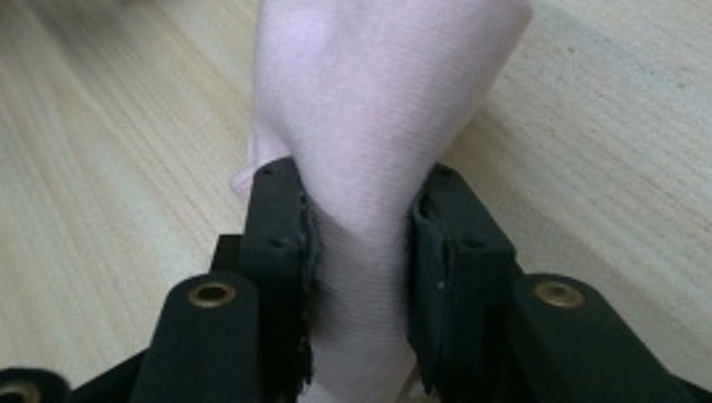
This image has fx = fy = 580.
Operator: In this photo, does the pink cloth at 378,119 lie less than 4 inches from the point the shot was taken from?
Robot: yes
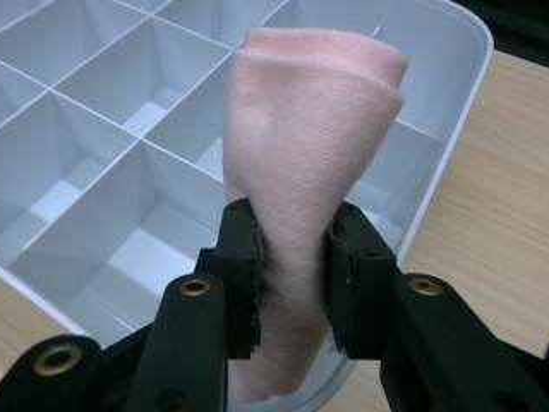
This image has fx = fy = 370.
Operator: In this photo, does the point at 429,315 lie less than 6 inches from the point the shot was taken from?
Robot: yes
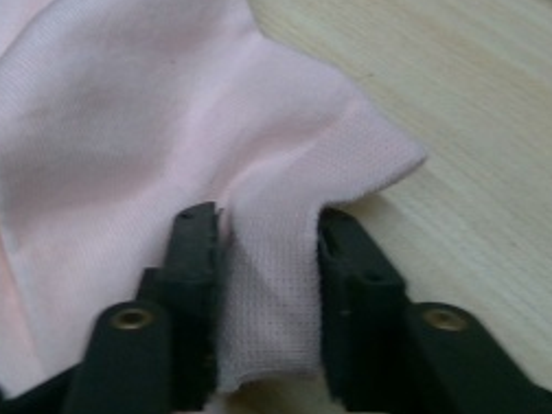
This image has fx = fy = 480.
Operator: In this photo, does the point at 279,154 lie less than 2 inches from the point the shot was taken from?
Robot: no
